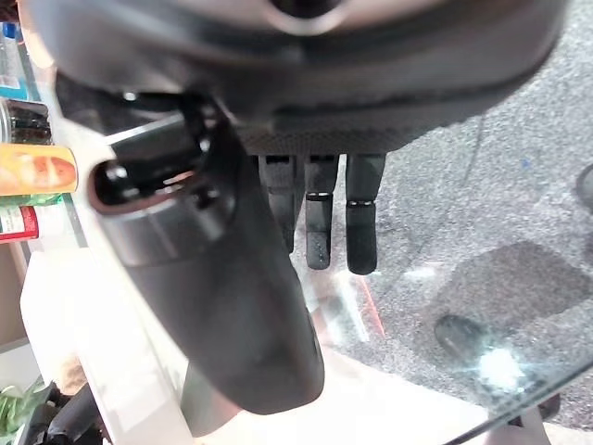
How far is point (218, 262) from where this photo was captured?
0.06m

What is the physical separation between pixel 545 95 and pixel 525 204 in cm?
15.8

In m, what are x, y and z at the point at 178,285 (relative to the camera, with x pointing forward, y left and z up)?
(0.060, 0.025, -0.012)

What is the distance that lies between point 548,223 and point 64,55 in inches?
22.61

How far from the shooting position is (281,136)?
2.74 inches

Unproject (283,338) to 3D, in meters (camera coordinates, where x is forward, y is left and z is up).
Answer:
(0.081, 0.003, -0.031)

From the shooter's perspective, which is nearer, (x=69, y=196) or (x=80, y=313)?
(x=80, y=313)

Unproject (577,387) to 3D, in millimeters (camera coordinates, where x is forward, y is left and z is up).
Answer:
(451, -469, -262)

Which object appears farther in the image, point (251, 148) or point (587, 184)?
point (587, 184)

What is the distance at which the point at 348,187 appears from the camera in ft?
0.43

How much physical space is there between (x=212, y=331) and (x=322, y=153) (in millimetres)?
57

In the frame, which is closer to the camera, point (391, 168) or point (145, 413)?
point (145, 413)

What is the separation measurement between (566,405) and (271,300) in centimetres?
66.4

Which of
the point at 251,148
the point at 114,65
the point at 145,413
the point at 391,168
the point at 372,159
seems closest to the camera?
the point at 114,65

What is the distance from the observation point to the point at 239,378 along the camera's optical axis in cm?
8.2

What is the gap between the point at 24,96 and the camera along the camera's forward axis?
0.47 meters

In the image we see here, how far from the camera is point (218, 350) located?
0.07 m

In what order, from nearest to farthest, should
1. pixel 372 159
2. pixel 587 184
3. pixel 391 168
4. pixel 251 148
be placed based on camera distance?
pixel 251 148, pixel 372 159, pixel 587 184, pixel 391 168

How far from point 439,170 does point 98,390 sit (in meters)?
0.56

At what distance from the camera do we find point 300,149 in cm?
7.9

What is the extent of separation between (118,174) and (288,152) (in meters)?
0.04

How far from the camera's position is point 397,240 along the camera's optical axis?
22.40 inches

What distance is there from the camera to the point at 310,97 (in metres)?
0.05
